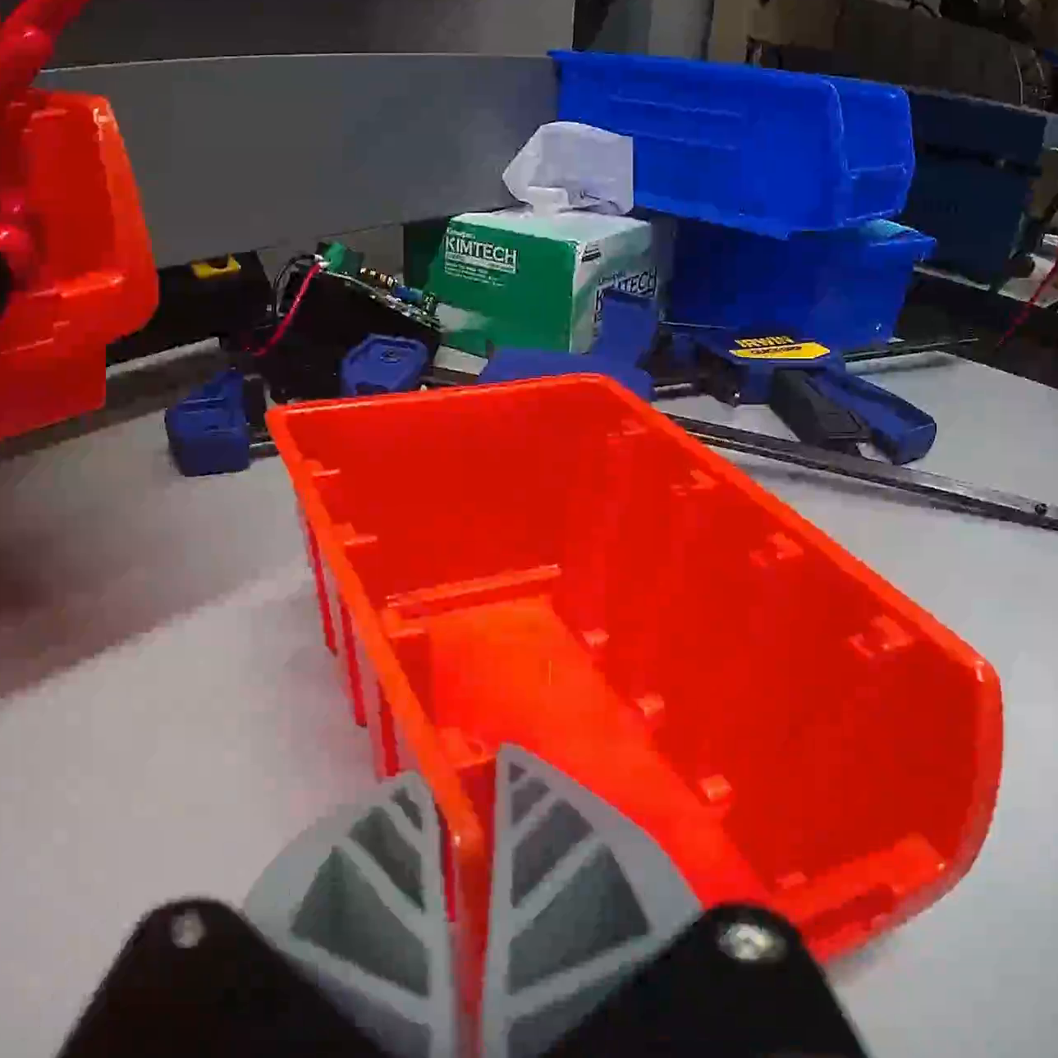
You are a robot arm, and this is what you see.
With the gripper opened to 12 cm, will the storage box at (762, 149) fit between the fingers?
Yes.
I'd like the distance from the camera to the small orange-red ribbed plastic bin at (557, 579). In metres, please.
0.270 m.
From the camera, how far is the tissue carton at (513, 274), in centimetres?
41.8 cm.
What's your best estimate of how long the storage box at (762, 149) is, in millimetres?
163 mm.
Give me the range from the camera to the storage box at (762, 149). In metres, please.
0.370 m.
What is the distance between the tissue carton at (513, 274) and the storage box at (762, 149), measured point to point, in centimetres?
13.7 cm.
